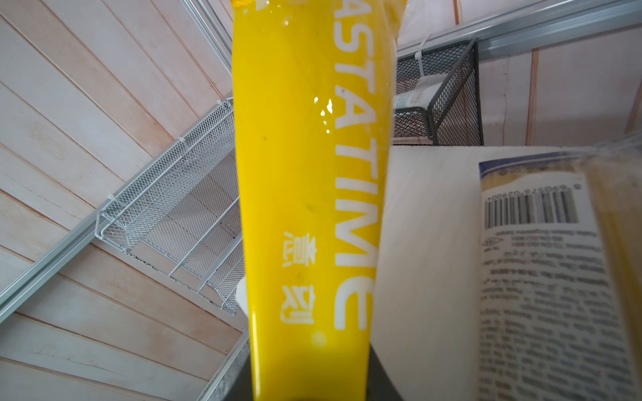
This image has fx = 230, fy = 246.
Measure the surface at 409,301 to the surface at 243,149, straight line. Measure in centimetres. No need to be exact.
They're about 12 cm apart.

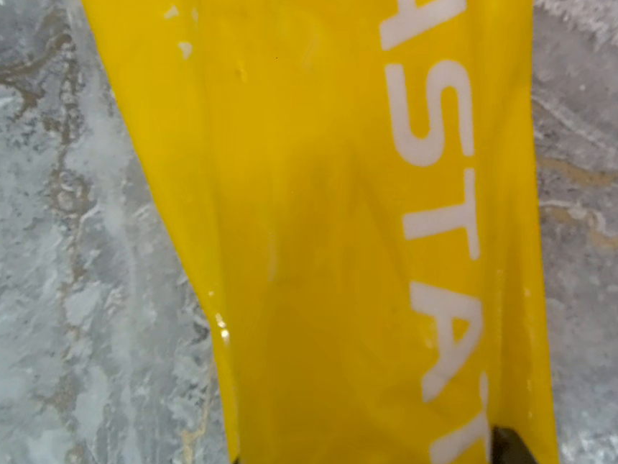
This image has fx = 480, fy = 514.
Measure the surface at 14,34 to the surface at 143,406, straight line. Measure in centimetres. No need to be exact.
They're about 9 cm apart.

